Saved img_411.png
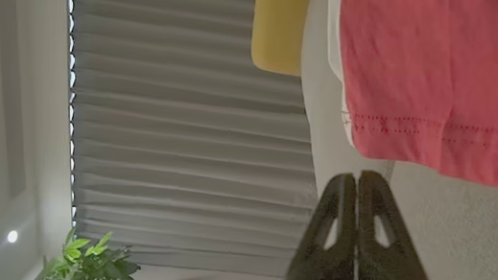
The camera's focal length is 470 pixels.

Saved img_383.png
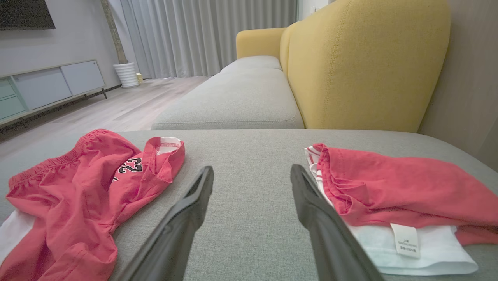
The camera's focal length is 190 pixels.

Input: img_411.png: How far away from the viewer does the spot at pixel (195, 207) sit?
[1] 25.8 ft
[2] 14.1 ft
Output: [2] 14.1 ft
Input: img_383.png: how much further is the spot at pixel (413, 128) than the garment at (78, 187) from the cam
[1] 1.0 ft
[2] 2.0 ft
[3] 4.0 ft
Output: [1] 1.0 ft
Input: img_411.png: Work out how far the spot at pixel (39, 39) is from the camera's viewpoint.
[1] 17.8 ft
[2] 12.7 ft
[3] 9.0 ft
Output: [2] 12.7 ft
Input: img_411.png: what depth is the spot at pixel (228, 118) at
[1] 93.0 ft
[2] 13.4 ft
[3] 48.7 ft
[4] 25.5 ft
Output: [2] 13.4 ft
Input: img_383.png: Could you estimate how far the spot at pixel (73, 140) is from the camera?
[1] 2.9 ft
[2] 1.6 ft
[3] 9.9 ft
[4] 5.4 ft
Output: [2] 1.6 ft
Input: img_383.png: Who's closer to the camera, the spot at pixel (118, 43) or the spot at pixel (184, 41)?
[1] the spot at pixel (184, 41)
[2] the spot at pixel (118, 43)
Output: [2] the spot at pixel (118, 43)
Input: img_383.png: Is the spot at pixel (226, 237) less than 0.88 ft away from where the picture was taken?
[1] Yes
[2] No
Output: [1] Yes
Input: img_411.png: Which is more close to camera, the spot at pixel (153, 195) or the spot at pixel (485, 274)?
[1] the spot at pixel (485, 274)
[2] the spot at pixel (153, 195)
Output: [1] the spot at pixel (485, 274)
